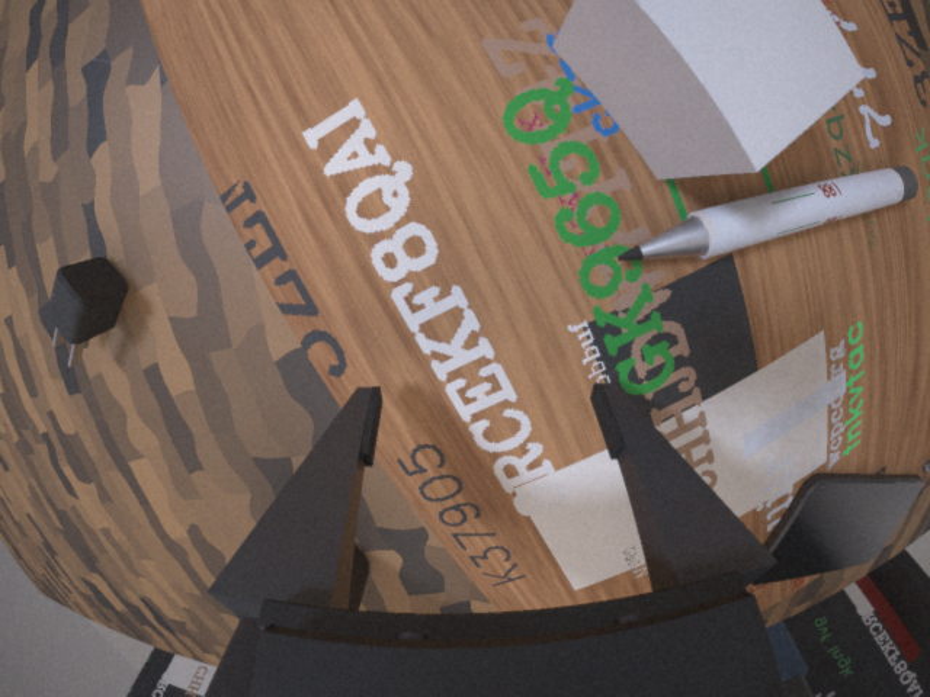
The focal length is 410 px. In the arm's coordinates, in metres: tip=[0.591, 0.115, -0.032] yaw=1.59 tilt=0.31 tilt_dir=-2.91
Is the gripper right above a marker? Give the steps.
Marker: at (778, 214)
Spot straight below the gripper: (488, 377)
Gap right in the image ≈ 0.085 m
Gap up in the image ≈ 0.057 m
Image right, in the arm's axes = (cos(yaw), sin(yaw)) = (cos(1.59), sin(1.59)) = (-0.019, 1.000)
Image up, in the arm's axes = (-sin(yaw), cos(yaw)) = (-1.000, -0.019)
Move = gap right × image right + gap up × image up = 0.085 × (-0.019, 1.000) + 0.057 × (-1.000, -0.019) = (-0.059, 0.084) m
Goal = tip + move = (0.591, 0.115) + (-0.059, 0.084) = (0.532, 0.199) m
Distance to move = √((-0.059)² + 0.084²) = 0.103 m
Lined up (within 0.02 m)? 0.103 ≥ 0.02, so no
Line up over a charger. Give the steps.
Charger: at (85, 302)
Spot straight below the gripper: (488, 377)
Gap right in the image ≈ -0.135 m
Gap up in the image ≈ 0.033 m
Image right, in the arm's axes = (cos(yaw), sin(yaw)) = (cos(1.59), sin(1.59)) = (-0.019, 1.000)
Image up, in the arm's axes = (-sin(yaw), cos(yaw)) = (-1.000, -0.019)
Move = gap right × image right + gap up × image up = -0.135 × (-0.019, 1.000) + 0.033 × (-1.000, -0.019) = (-0.030, -0.136) m
Goal = tip + move = (0.591, 0.115) + (-0.030, -0.136) = (0.561, -0.021) m
Distance to move = √((-0.030)² + (-0.136)²) = 0.139 m
Already lined up (within 0.02 m)? 0.139 ≥ 0.02, so no
